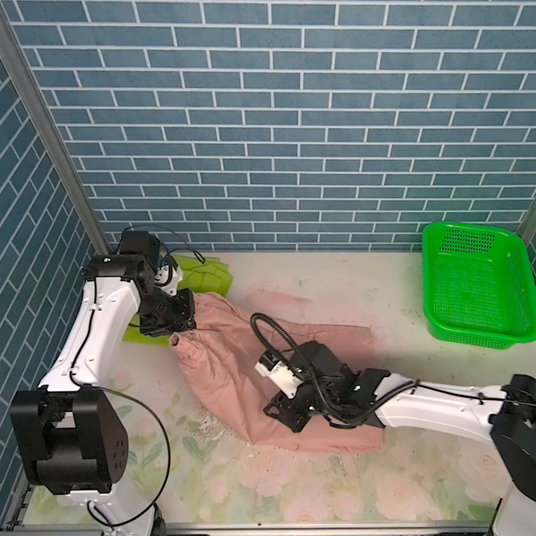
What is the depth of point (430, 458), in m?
0.872
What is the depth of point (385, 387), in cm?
62.2
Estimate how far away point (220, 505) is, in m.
0.812
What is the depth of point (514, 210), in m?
1.181
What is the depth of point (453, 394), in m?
0.544
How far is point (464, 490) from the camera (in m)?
0.833
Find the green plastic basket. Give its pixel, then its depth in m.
(480, 282), 1.182 m
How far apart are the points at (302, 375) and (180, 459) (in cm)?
36.1
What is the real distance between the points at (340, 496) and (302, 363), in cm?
34.1
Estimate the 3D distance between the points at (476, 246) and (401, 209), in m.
0.246
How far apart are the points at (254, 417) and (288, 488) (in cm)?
15.2
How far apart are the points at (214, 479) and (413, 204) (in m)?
0.831
